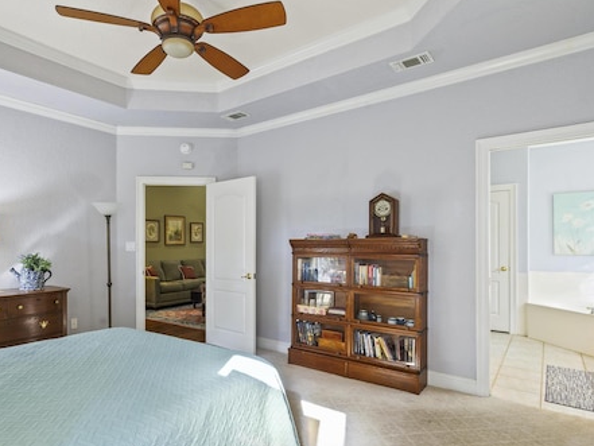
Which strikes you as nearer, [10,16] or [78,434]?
[78,434]

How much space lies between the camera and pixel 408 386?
3.39 meters

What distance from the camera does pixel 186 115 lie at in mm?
4289

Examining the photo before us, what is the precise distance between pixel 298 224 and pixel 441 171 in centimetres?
158

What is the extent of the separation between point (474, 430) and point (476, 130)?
2.33 metres

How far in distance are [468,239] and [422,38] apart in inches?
65.3

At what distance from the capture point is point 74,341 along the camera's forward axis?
2225mm

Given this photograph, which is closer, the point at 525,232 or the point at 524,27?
the point at 524,27

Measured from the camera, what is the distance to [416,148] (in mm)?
3792

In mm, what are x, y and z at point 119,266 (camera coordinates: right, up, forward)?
(-2172, -525, 4508)

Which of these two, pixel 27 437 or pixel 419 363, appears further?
pixel 419 363

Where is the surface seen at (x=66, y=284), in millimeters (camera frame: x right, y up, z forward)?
(-2547, -684, 4013)

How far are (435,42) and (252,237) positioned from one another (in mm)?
2515

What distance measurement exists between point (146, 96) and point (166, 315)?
151 inches

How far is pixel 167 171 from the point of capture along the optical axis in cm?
472

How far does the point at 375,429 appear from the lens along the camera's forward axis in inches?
106

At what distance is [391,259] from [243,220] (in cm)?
171

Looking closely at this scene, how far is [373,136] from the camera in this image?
403 centimetres

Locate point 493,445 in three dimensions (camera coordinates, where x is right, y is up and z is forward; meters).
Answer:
(1.22, -1.40, 2.57)

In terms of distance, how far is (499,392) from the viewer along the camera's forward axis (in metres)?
3.48

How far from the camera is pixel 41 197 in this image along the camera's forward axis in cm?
380

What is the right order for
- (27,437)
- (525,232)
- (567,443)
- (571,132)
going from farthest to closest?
1. (525,232)
2. (571,132)
3. (567,443)
4. (27,437)

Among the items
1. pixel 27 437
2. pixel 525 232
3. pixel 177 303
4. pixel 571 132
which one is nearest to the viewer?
pixel 27 437
